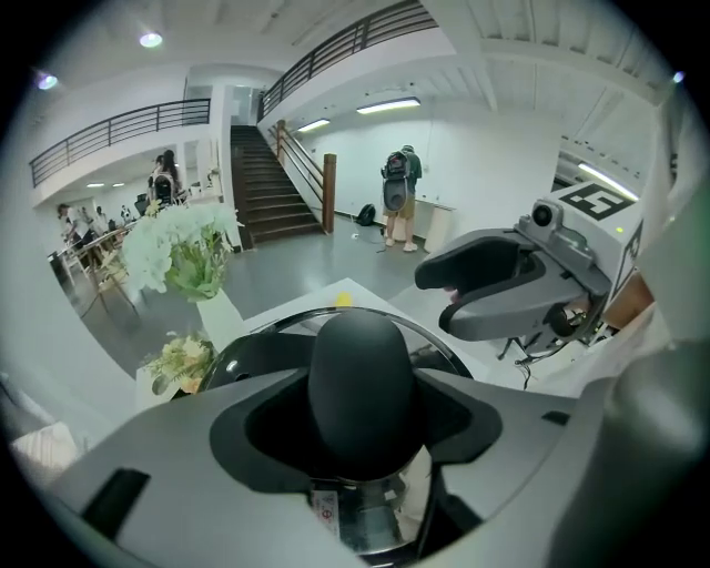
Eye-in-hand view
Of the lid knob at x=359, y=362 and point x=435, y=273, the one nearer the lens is the lid knob at x=359, y=362.
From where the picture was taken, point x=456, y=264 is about 125 millimeters away.
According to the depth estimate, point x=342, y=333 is 109 millimeters from the camera.
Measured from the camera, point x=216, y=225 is 170 millimeters away.
